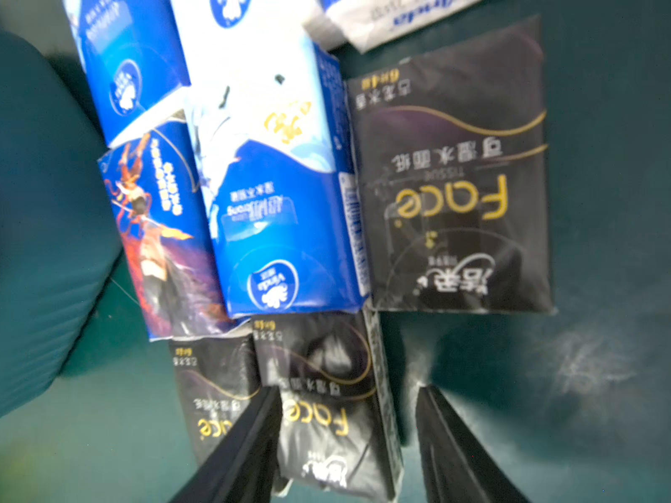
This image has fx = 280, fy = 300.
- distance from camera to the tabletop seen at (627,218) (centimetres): 7.6
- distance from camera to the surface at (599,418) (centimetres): 8.5
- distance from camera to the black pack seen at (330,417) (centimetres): 9.5
